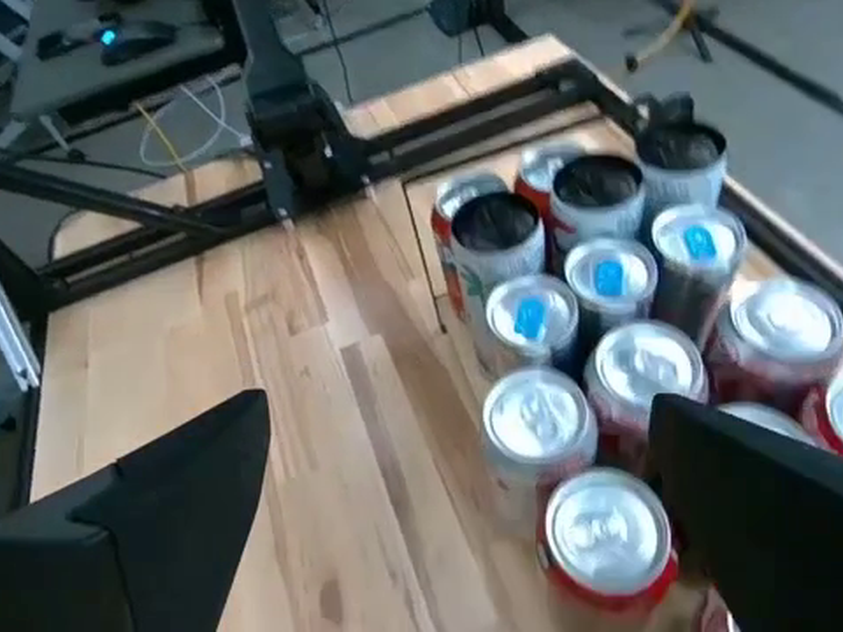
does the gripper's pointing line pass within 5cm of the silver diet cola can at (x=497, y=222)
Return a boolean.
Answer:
true
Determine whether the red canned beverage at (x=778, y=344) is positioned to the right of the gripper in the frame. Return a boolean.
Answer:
true
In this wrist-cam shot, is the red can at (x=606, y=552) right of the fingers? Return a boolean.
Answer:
true
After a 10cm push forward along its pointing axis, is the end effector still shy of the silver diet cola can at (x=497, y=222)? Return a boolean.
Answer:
true
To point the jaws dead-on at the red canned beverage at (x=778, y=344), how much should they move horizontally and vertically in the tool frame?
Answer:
17.8cm to the right, then 6.3cm down
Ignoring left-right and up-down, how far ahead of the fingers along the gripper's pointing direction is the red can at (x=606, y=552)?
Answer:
10.1cm
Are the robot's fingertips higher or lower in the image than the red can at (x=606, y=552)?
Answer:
higher
